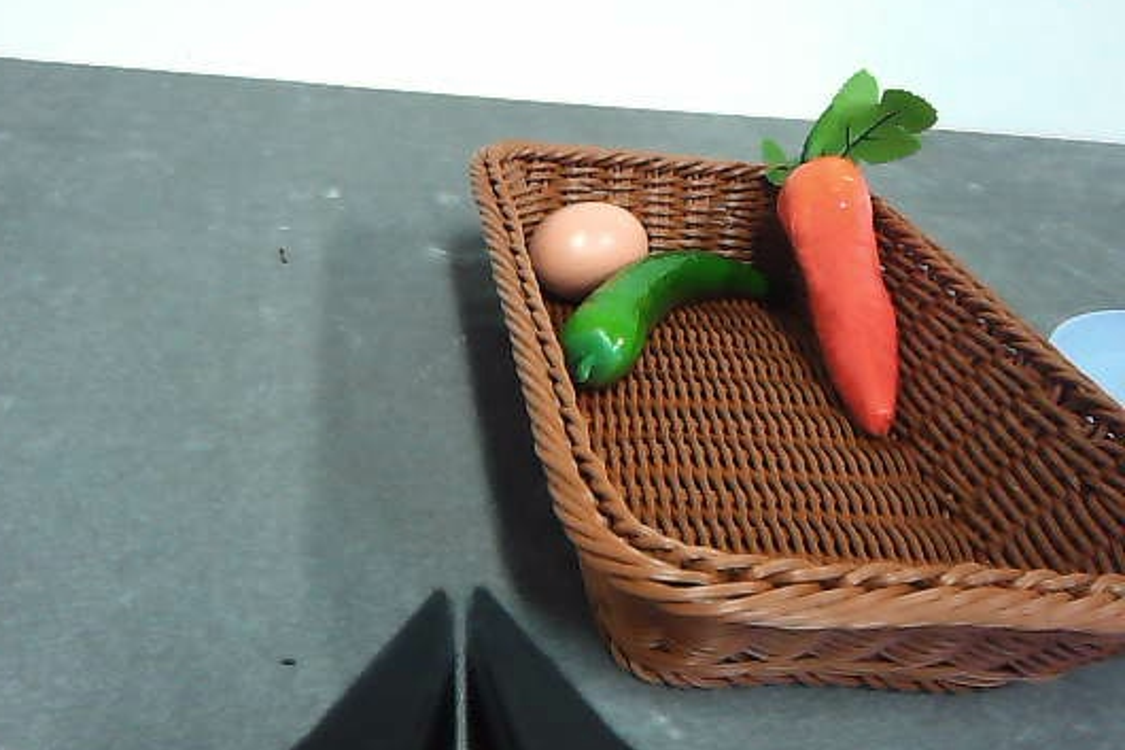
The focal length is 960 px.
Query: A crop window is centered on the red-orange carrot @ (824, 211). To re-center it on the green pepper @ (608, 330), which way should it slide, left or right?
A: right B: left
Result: B
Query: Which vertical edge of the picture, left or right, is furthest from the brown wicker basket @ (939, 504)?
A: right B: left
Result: B
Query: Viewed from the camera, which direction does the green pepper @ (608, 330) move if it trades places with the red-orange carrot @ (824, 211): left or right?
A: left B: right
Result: B
